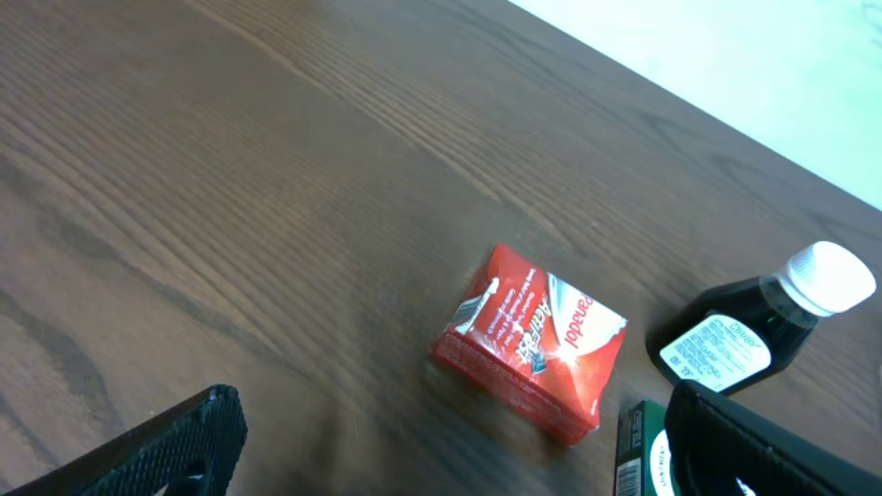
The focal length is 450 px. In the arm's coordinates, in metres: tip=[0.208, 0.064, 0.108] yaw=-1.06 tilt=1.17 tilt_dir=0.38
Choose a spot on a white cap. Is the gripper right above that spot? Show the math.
White cap: pixel (824, 277)
Spot straight below the gripper: below the picture
Error right in the picture ~ 0.180 m
Error up in the picture ~ 0.080 m
Picture right, in the arm's axes = (cos(yaw), sin(yaw)) = (cos(-1.06), sin(-1.06)) = (0.489, -0.872)
Picture up, in the arm's axes = (-sin(yaw), cos(yaw)) = (0.872, 0.489)
Move = error right * picture right + error up * picture up = 0.180 * (0.489, -0.872) + 0.080 * (0.872, 0.489) = (0.158, -0.118) m
Target = tip + move = (0.208, 0.064) + (0.158, -0.118) = (0.366, -0.054) m
Length of the move = sqrt(0.158**2 + (-0.118)**2) = 0.197 m
Lined up (within 0.02 m)? 0.197 >= 0.02, so no
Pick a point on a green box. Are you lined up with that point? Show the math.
Green box: pixel (644, 476)
Spot straight below the gripper: below the picture
Error right in the picture ~ 0.127 m
Error up in the picture ~ 0.015 m
Picture right, in the arm's axes = (cos(yaw), sin(yaw)) = (cos(-1.06), sin(-1.06)) = (0.489, -0.872)
Picture up, in the arm's axes = (-sin(yaw), cos(yaw)) = (0.872, 0.489)
Move = error right * picture right + error up * picture up = 0.127 * (0.489, -0.872) + 0.015 * (0.872, 0.489) = (0.075, -0.103) m
Target = tip + move = (0.208, 0.064) + (0.075, -0.103) = (0.283, -0.039) m
Length of the move = sqrt(0.075**2 + (-0.103)**2) = 0.127 m
Lined up (within 0.02 m)? 0.127 >= 0.02, so no
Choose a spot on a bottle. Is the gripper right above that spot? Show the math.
Bottle: pixel (731, 342)
Spot straight below the gripper: below the picture
Error right in the picture ~ 0.178 m
Error up in the picture ~ 0.077 m
Picture right, in the arm's axes = (cos(yaw), sin(yaw)) = (cos(-1.06), sin(-1.06)) = (0.489, -0.872)
Picture up, in the arm's axes = (-sin(yaw), cos(yaw)) = (0.872, 0.489)
Move = error right * picture right + error up * picture up = 0.178 * (0.489, -0.872) + 0.077 * (0.872, 0.489) = (0.154, -0.118) m
Target = tip + move = (0.208, 0.064) + (0.154, -0.118) = (0.362, -0.054) m
Length of the move = sqrt(0.154**2 + (-0.118)**2) = 0.194 m
Lined up (within 0.02 m)? 0.194 >= 0.02, so no
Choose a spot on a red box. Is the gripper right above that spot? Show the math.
Red box: pixel (531, 338)
Spot straight below the gripper: below the picture
Error right in the picture ~ 0.072 m
Error up in the picture ~ 0.072 m
Picture right, in the arm's axes = (cos(yaw), sin(yaw)) = (cos(-1.06), sin(-1.06)) = (0.489, -0.872)
Picture up, in the arm's axes = (-sin(yaw), cos(yaw)) = (0.872, 0.489)
Move = error right * picture right + error up * picture up = 0.072 * (0.489, -0.872) + 0.072 * (0.872, 0.489) = (0.098, -0.028) m
Target = tip + move = (0.208, 0.064) + (0.098, -0.028) = (0.306, 0.036) m
Length of the move = sqrt(0.098**2 + (-0.028)**2) = 0.102 m
Lined up (within 0.02 m)? 0.102 >= 0.02, so no
